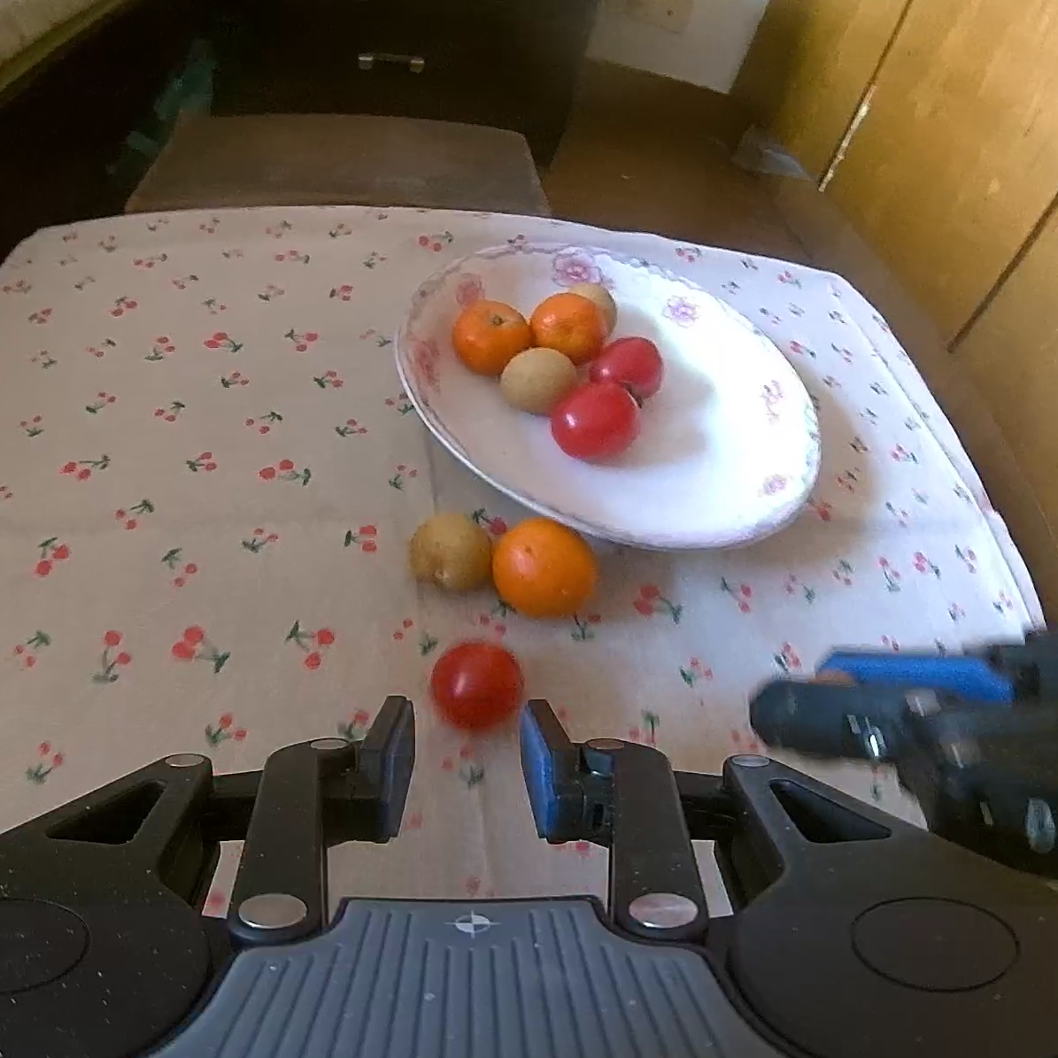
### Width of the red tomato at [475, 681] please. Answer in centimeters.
2.7 cm

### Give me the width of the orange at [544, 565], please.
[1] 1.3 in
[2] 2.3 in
1

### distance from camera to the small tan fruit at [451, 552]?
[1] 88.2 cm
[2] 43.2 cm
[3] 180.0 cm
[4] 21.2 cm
4

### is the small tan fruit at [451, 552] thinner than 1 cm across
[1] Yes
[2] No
2

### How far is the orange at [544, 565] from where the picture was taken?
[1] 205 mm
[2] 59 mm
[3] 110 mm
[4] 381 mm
1

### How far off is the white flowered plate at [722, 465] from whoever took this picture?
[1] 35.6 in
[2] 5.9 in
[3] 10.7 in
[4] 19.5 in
3

